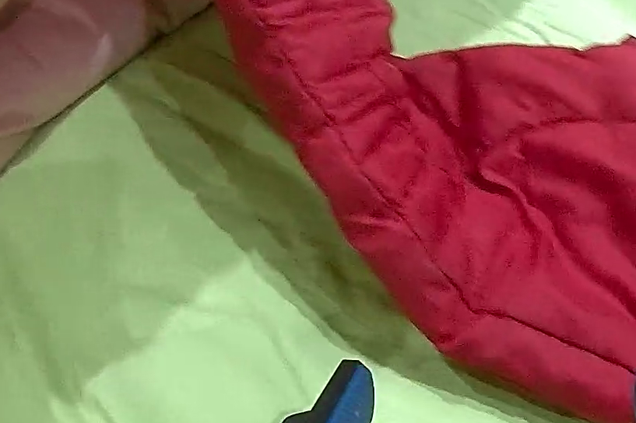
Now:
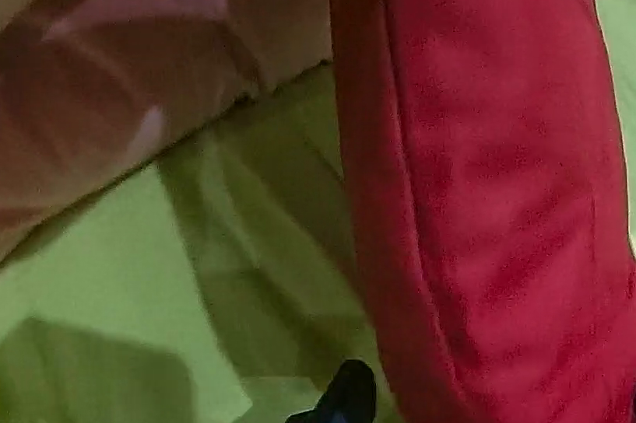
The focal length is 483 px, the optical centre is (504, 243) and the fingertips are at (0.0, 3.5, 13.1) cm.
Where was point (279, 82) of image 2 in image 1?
[181, 19]
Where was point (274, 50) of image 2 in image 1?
out of view
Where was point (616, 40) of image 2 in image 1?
out of view
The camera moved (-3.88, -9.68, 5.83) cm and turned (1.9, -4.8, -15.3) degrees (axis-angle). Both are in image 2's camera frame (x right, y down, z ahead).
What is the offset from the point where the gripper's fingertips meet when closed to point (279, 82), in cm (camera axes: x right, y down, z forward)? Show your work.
In image 1: (181, 19)
Lens distortion: too large to triangulate
Estimated depth ≈ 15.6 cm
Right of the camera ≈ -8.3 cm
Down from the camera ≈ -5.9 cm
From the fingertips = (right, down, depth) − fingertips = (-8.3, -5.9, 15.6) − (0.0, 3.5, 13.1) = (-8.3, -9.4, 2.5) cm
Between the fingers? no
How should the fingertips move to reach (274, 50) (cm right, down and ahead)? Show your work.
In image 1: out of view, so can't triangulate
Estimated depth ≈ 14.1 cm
Right of the camera ≈ -7.8 cm
Down from the camera ≈ -6.5 cm
From the fingertips = (right, down, depth) − fingertips = (-7.8, -6.5, 14.1) − (0.0, 3.5, 13.1) = (-7.8, -10.0, 1.0) cm
Between the fingers? no
